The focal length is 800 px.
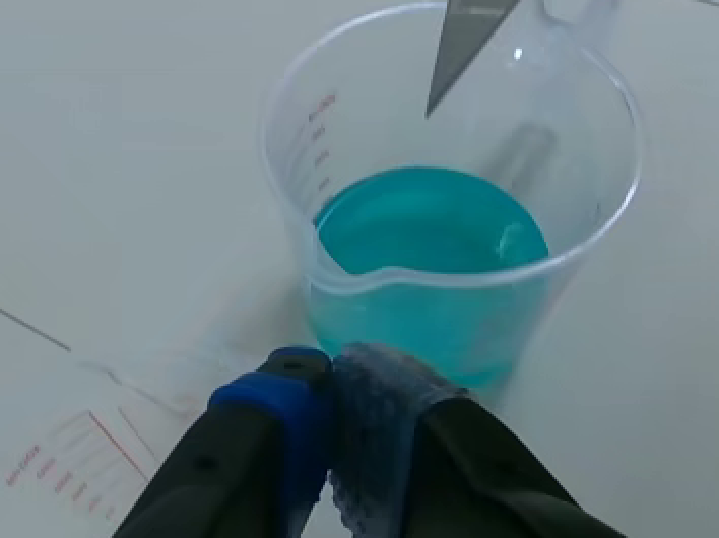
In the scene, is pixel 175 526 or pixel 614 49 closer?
pixel 175 526

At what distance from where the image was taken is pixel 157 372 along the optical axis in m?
0.277

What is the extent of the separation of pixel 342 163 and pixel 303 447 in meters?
0.171

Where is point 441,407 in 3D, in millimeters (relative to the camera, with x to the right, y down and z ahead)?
(11, 18, 106)

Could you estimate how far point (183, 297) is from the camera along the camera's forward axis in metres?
0.295

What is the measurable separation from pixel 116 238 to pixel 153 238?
0.048 feet

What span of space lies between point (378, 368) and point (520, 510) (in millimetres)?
41

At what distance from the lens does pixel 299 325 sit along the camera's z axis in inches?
11.43

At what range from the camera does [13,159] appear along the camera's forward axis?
1.082 ft

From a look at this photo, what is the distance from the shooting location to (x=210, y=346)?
0.932 ft

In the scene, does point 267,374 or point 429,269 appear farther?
point 429,269

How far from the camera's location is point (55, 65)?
35.8 cm

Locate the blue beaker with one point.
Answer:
(455, 248)

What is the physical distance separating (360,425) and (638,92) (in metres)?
0.269

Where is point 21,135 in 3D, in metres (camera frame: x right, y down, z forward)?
(-0.146, -0.058, 0.337)

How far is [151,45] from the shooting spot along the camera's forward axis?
364 millimetres

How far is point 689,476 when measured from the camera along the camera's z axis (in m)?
0.260

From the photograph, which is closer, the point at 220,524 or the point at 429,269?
the point at 220,524
